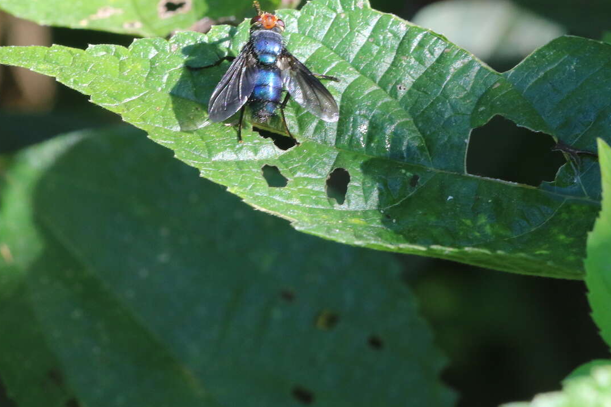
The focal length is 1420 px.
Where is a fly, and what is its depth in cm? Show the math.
Location: (269, 79)
Edges: (226, 70), (331, 95)
Size in the image = √((331 - 226)² + (95 - 70)²) = 108 px
True size ≈ 1.2 cm
Distance = focal length · true size / size in the image = 1420 · 1.2 / 108 = 15.8 cm
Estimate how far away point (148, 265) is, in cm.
18.1
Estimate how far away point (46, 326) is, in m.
0.177
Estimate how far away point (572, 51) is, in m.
0.146
